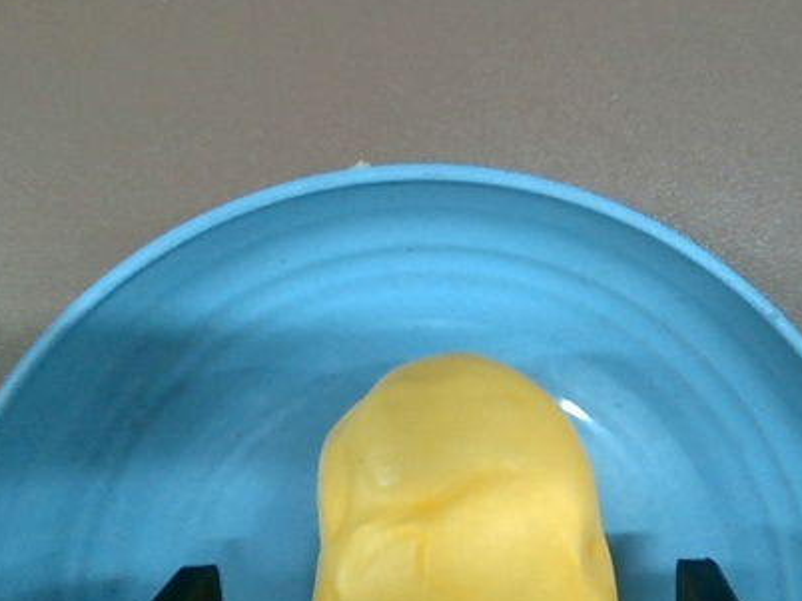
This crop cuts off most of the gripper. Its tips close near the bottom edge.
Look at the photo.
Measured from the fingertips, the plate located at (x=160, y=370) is 0.077 m away.
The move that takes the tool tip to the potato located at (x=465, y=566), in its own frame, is 0.005 m right, 0.027 m up and 0.045 m back.
